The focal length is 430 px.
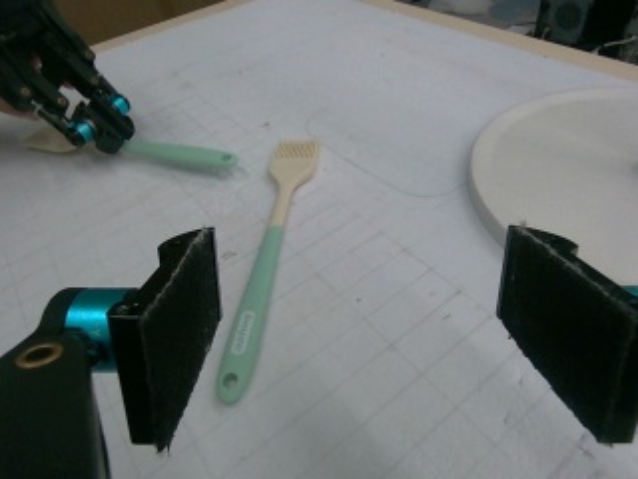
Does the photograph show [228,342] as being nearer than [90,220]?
Yes

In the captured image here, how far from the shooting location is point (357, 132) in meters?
0.336

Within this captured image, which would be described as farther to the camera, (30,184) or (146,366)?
(30,184)

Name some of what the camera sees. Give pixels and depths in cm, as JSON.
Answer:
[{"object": "mint-green handle", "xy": [266, 264], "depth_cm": 24.2}]

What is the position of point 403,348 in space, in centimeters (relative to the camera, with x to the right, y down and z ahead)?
(3.9, 5.1, 20.3)

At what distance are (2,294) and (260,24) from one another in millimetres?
419

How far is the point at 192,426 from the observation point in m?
0.187

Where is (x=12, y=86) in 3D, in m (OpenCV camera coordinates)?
(-0.208, -0.104, 0.290)

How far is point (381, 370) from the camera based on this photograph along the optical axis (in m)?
0.196

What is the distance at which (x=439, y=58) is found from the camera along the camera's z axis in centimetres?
41.2

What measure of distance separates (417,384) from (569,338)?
120mm

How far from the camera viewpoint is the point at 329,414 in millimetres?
185

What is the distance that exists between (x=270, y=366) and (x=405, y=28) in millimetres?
413

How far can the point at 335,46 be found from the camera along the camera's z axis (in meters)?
0.459

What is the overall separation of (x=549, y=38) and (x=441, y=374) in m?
1.616

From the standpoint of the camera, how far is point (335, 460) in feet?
0.565

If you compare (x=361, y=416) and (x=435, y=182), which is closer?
(x=361, y=416)

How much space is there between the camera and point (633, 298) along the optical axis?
2.70 inches
